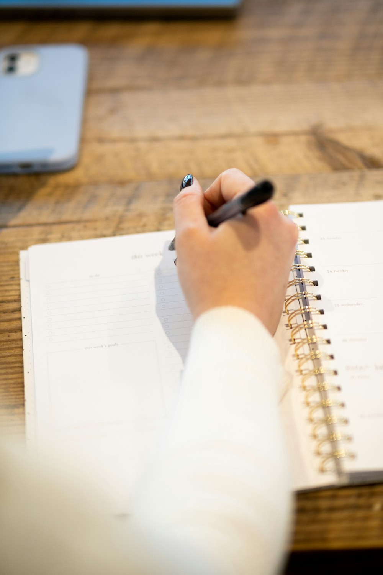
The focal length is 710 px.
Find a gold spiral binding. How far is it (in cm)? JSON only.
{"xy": [311, 364], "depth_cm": 47.3}
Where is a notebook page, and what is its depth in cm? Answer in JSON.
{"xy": [106, 348], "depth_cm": 49.0}
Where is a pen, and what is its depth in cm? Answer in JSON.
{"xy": [239, 205], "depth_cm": 43.8}
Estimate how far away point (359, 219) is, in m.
0.539
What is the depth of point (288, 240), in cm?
46.3
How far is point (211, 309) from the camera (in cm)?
43.5
